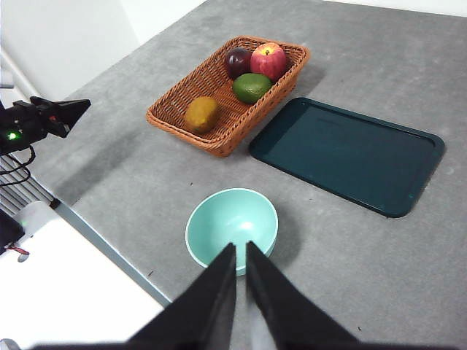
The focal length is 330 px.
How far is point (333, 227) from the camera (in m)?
0.442
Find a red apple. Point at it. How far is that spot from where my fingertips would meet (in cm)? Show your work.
Where the fingertips would meet: at (242, 253), depth ≈ 12.3 cm
Red apple: at (268, 62), depth ≈ 59.9 cm
Ahead = object depth − fingertip depth = 59.9 − 12.3 = 47.6 cm
Right of the fingertips ≈ 5.1 cm
Down from the fingertips ≈ -23.3 cm
Straight-line distance = √(ahead² + right² + down²) = √(47.6² + 5.1² + (-23.3)²) = 53.2 cm
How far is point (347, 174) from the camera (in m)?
0.487
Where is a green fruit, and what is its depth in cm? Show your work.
Location: (250, 87)
Opposite edges: (238, 98), (262, 74)
Span in the image = √((262 − 238)² + (98 − 74)²) = 34 px
Real span ≈ 6.1 cm
Distance from the camera = focal length × real span ÷ span in the image = 330 × 6.1 ÷ 34 = 59.2 cm
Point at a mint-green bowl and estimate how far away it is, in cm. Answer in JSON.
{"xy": [238, 216], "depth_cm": 46.3}
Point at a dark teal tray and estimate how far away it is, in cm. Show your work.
Location: (376, 163)
Opposite edges: (275, 117), (425, 182)
Span in the image = √((425 − 275)² + (182 − 117)²) = 163 px
Real span ≈ 26.5 cm
Distance from the camera = focal length × real span ÷ span in the image = 330 × 26.5 ÷ 163 = 53.7 cm
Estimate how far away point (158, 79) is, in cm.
78.0
